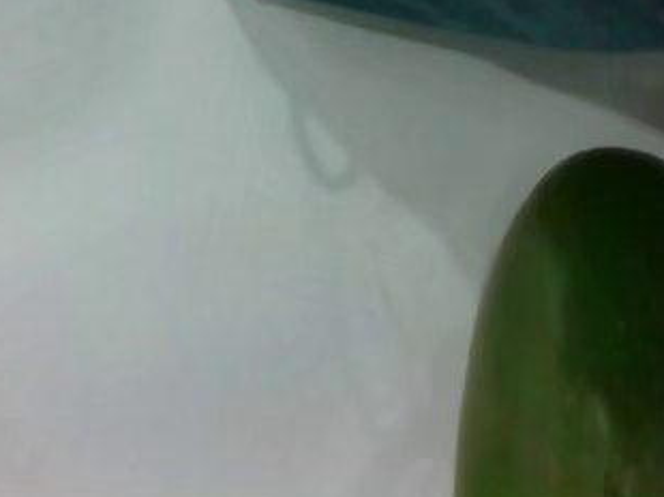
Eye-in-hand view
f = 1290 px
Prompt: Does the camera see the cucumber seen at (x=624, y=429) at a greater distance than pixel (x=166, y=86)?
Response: No

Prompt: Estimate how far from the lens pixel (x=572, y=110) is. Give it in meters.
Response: Looks like 0.252 m.

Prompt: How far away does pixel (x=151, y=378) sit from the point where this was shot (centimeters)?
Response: About 24.7 cm from the camera.

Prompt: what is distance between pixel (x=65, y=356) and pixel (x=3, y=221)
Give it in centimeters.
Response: About 3.1 cm, straight-line.

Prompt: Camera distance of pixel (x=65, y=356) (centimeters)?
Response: 24.9 cm from the camera.

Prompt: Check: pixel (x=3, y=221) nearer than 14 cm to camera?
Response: No

